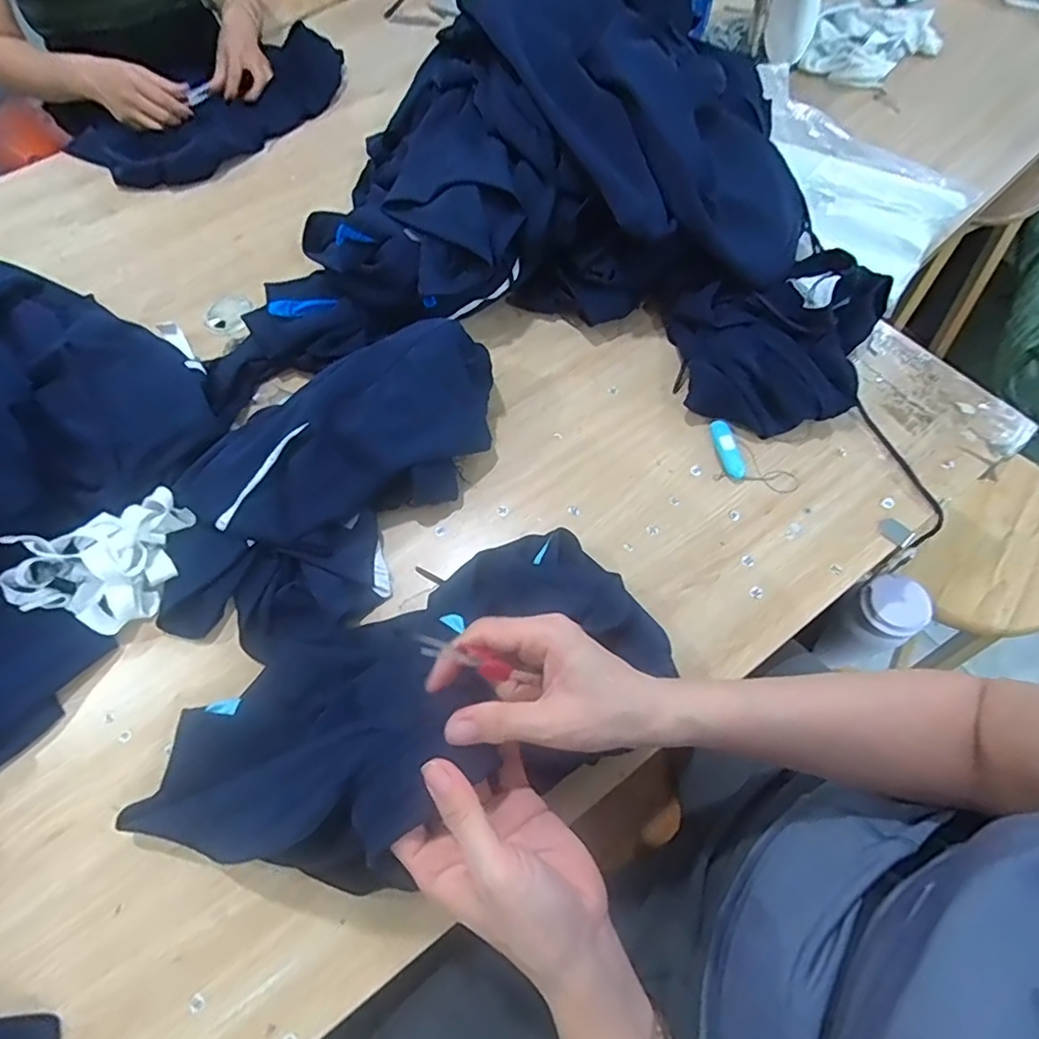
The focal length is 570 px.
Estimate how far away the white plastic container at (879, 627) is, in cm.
65.9
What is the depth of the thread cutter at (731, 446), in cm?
59.2
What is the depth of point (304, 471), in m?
0.515
